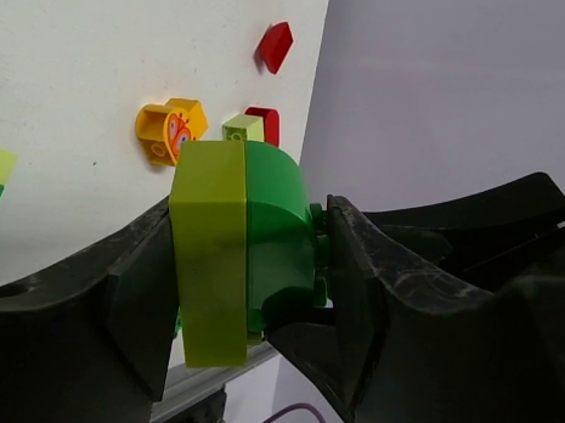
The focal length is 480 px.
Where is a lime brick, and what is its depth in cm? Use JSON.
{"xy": [208, 202], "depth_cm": 12.0}
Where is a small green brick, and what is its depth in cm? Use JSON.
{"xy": [243, 128], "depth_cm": 52.9}
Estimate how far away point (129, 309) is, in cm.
9.0
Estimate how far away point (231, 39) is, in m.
0.531
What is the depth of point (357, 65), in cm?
81.2
